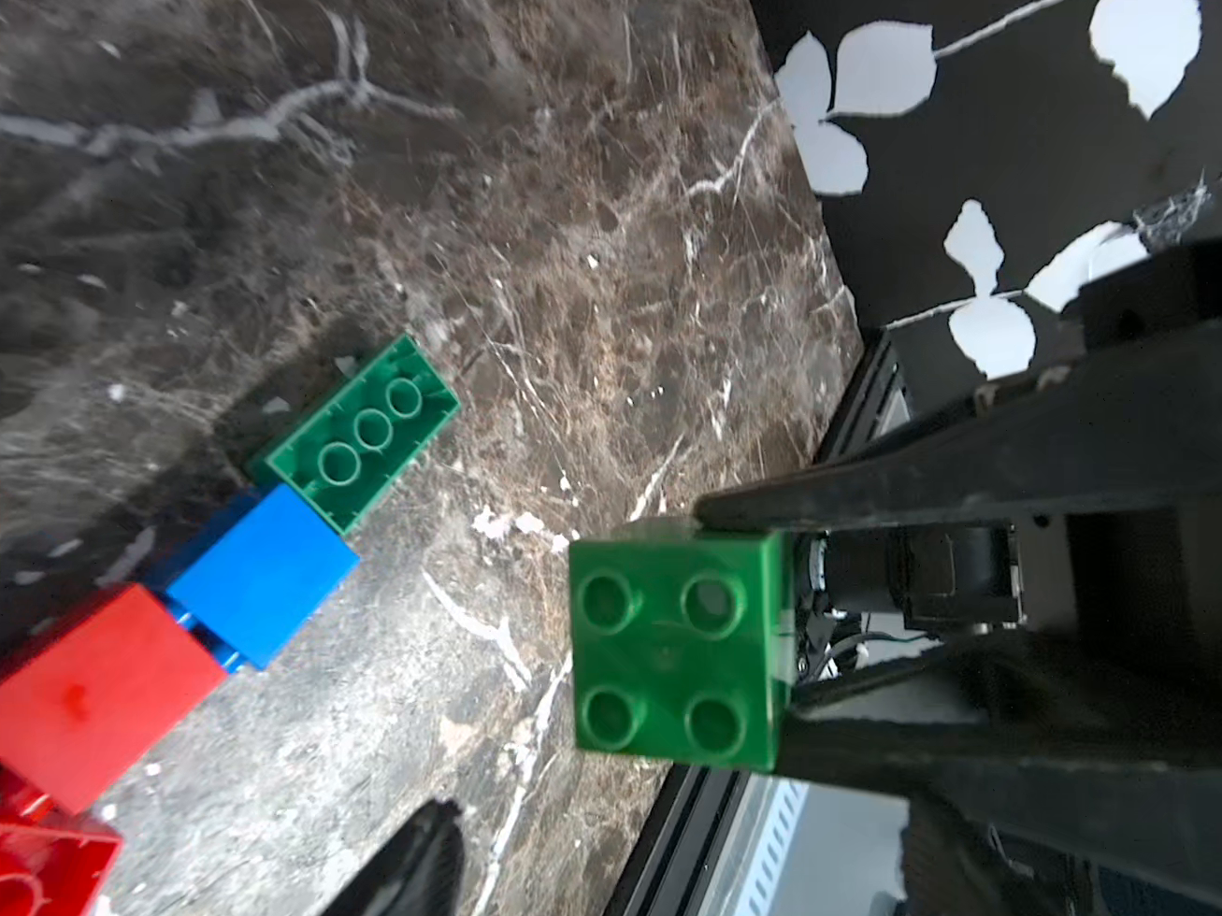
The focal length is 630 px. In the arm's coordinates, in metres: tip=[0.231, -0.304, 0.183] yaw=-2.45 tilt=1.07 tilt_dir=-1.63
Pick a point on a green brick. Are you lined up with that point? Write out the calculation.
Green brick: at (682, 644)
Spot straight below the gripper: (258, 723)
Gap right in the picture ≈ -0.007 m, ignoring height (the point only appears right of the landing spot because of the viewpoint)
Gap up in the picture ≈ 0.025 m
Picture right, in the arm's axes = (cos(yaw), sin(yaw)) = (cos(-2.45), sin(-2.45)) = (-0.770, -0.638)
Picture up, in the arm's axes = (-sin(yaw), cos(yaw)) = (0.638, -0.770)
Move = gap right * picture right + gap up * picture up = -0.007 * (-0.770, -0.638) + 0.025 * (0.638, -0.770) = (0.021, -0.015) m
New position = tip + move = (0.231, -0.304) + (0.021, -0.015) = (0.252, -0.319) m
Distance to move = sqrt(0.021^2 + (-0.015)^2) = 0.026 m
Lined up (within 0.02 m)? 0.026 >= 0.02, so no
